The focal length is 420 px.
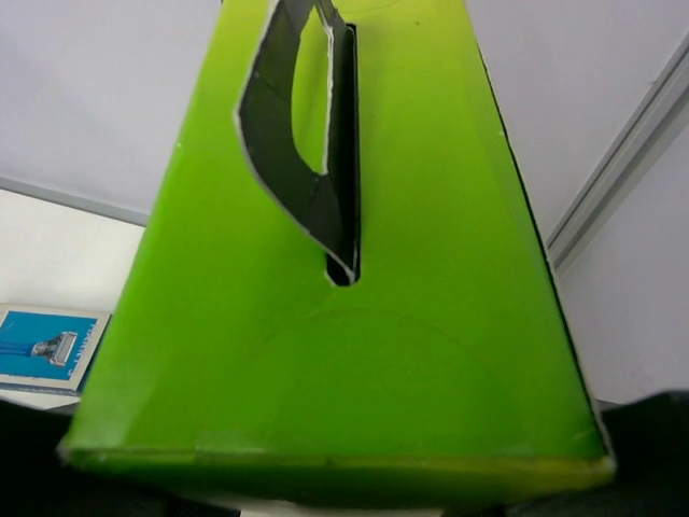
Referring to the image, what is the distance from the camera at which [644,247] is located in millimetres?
356

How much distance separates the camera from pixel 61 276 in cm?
67.2

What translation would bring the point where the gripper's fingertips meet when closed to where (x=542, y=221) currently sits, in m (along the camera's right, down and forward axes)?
(0.240, -0.066, 0.352)

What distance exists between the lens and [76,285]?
662 millimetres

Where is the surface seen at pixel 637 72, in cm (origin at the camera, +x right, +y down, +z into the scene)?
(24.5, -15.5, 34.5)

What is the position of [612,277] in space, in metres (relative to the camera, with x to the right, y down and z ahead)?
(0.259, 0.017, 0.401)

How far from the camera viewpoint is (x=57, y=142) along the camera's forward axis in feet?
2.16

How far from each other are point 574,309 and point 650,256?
14.2cm

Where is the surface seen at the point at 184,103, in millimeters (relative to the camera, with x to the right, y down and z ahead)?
(-196, -193, 519)

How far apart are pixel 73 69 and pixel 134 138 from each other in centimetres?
10.6

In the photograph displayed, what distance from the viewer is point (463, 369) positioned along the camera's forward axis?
55mm

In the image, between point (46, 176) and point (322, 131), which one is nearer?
point (322, 131)

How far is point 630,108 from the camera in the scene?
36.8 cm

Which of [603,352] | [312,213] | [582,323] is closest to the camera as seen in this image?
[312,213]

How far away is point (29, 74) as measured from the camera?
559mm

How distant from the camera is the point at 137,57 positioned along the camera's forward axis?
484mm

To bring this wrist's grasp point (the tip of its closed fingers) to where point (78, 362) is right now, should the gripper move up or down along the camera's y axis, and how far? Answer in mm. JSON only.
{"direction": "down", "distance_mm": 116}

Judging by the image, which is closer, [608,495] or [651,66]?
[608,495]

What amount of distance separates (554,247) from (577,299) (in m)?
0.07

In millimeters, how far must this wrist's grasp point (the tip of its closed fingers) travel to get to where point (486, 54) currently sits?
322

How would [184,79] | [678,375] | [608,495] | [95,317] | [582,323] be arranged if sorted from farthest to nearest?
[95,317] → [184,79] → [582,323] → [678,375] → [608,495]

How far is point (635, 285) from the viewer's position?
358 mm

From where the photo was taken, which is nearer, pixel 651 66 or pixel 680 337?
pixel 680 337

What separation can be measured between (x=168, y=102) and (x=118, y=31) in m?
0.09

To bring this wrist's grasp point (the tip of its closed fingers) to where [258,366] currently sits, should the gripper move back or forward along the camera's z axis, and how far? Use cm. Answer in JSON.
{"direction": "back", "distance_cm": 9.2}

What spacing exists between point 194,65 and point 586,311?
0.51 m

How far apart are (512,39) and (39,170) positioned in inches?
31.04
